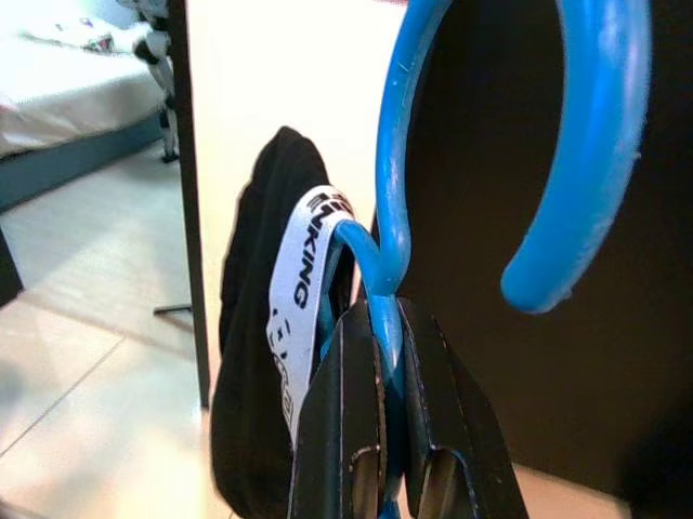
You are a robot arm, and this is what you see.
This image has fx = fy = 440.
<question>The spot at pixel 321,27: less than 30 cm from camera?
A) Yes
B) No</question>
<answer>B) No</answer>
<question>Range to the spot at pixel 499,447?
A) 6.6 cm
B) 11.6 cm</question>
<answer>A) 6.6 cm</answer>
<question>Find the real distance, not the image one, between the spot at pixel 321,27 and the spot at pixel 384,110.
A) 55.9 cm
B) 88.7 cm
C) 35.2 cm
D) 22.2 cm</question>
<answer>A) 55.9 cm</answer>
